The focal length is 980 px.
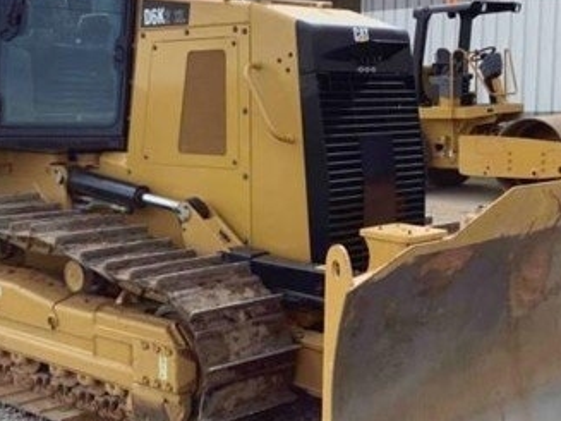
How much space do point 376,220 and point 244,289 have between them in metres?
0.77

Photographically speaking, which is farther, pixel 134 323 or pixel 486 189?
pixel 486 189

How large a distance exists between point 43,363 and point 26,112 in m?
1.35

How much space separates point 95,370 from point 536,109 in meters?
13.4

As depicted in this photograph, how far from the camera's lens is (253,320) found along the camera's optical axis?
410cm

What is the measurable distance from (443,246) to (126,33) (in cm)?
235

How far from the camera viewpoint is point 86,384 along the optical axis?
470 cm

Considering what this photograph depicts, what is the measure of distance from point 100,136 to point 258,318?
1.56 metres

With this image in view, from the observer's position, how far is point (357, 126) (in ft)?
14.9

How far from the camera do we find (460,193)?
15.6 meters

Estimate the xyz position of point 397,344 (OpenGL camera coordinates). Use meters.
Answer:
(0.42, -0.48, -3.50)

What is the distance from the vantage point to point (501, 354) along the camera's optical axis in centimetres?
401

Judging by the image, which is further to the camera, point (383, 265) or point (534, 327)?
point (534, 327)

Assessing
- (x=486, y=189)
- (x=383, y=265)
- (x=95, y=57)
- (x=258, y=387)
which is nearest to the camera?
(x=383, y=265)

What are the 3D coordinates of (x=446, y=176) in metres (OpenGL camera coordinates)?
(2.61, 0.54, -15.45)

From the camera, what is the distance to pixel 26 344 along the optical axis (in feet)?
16.3

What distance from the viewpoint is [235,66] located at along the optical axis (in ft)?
14.8

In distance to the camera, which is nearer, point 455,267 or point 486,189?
point 455,267

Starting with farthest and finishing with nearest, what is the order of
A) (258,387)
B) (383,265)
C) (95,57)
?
(95,57), (258,387), (383,265)

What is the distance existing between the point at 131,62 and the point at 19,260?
128 centimetres

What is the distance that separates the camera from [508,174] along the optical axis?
13.4 meters

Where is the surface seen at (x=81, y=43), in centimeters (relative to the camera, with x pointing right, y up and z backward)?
(-104, 87, -513)

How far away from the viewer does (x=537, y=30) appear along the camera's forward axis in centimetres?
1638
